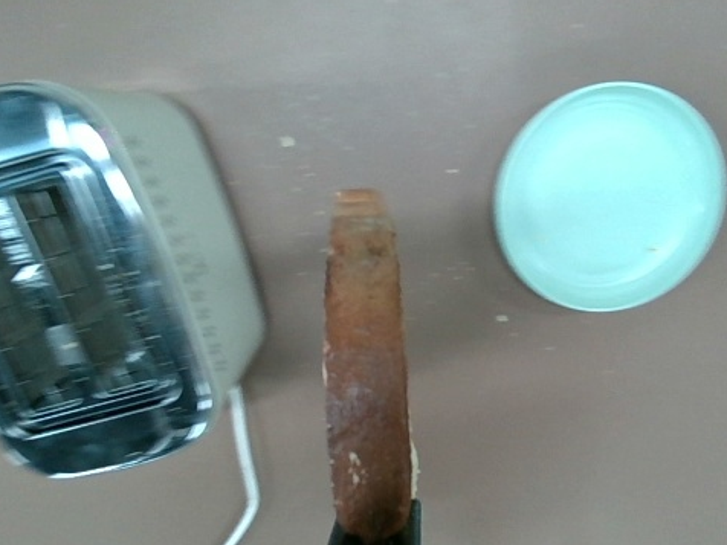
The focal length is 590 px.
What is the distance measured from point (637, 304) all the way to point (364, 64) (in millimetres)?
324

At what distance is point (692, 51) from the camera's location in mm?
488

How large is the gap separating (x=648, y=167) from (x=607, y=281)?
0.11m

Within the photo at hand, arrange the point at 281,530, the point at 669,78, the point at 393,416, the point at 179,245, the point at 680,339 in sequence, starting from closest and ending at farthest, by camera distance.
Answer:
the point at 393,416
the point at 179,245
the point at 669,78
the point at 680,339
the point at 281,530

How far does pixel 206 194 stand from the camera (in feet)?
1.61

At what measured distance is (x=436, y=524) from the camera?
2.025ft

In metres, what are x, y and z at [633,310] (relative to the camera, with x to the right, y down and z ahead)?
(0.259, 0.036, 0.547)

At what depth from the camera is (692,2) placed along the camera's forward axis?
478 millimetres

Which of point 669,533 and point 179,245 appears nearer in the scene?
point 179,245

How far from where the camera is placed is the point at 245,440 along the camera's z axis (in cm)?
60.0

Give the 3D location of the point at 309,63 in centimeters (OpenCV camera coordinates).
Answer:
(-4.4, -17.4, 51.0)

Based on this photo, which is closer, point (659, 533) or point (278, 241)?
point (278, 241)

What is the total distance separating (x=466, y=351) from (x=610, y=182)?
204 mm

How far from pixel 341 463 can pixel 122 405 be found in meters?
0.31

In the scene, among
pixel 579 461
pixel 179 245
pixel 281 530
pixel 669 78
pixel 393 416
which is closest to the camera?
pixel 393 416

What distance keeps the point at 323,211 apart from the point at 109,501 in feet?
1.27

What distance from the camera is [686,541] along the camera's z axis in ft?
1.99

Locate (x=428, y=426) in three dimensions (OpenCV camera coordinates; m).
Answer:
(0.066, 0.156, 0.588)

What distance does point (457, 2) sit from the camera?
0.49 metres

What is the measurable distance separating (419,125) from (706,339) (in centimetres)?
34.7

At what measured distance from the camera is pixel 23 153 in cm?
35.6

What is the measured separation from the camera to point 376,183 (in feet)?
1.74

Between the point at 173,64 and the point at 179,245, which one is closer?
the point at 179,245
